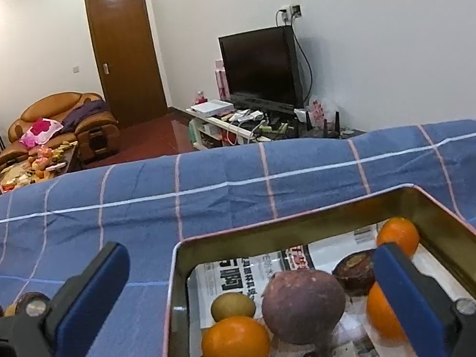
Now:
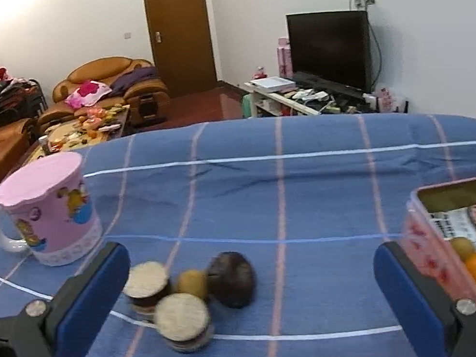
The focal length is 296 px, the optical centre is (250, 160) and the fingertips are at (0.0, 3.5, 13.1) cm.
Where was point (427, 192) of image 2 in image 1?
[202, 241]
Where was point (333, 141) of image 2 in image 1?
[147, 186]
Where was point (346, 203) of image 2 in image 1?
[149, 249]
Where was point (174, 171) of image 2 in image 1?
[34, 221]
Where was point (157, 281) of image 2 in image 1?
out of view
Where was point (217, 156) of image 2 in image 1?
[60, 207]
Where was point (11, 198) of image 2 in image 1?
out of view
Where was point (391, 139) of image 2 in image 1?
[203, 179]
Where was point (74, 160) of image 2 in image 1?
out of view
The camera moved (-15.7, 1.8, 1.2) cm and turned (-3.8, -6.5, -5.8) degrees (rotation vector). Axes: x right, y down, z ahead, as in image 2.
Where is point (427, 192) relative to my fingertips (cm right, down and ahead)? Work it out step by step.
Match in image 1: (202, 241)
Lens distortion: too large to triangulate
Depth: about 20.6 cm
Right of the camera: about 14.2 cm
Down from the camera: about 2.6 cm
Offset = (right, down, depth) - fingertips = (14.2, 2.6, 20.6) - (0.0, 3.5, 13.1) = (14.2, -0.9, 7.5) cm
Between the fingers? no
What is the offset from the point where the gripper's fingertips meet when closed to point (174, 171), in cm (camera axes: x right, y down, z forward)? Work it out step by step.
Match in image 1: (34, 221)
Lens distortion: too large to triangulate
Depth: about 31.1 cm
Right of the camera = (x - centre x) * depth / focal length = (174 - 250) * 31.1 / 296 = -8.0 cm
Down from the camera = (y - centre y) * depth / focal length = (171 - 160) * 31.1 / 296 = 1.2 cm
Offset = (right, down, depth) - fingertips = (-8.0, 1.2, 31.1) - (0.0, 3.5, 13.1) = (-8.0, -2.3, 18.0) cm
Between the fingers? no
